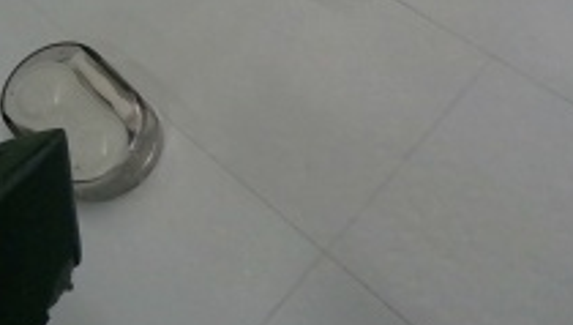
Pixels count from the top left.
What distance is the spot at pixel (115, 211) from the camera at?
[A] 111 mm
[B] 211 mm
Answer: B
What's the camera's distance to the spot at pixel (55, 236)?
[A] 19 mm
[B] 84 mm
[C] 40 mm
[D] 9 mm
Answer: B
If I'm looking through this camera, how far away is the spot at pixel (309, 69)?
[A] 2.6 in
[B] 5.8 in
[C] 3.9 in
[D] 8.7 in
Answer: D
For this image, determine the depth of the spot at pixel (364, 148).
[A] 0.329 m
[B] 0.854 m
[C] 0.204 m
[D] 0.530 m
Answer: C
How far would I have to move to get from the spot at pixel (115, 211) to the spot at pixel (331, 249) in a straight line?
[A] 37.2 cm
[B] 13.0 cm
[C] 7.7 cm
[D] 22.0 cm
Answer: C
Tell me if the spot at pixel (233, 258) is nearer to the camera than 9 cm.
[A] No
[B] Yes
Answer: A
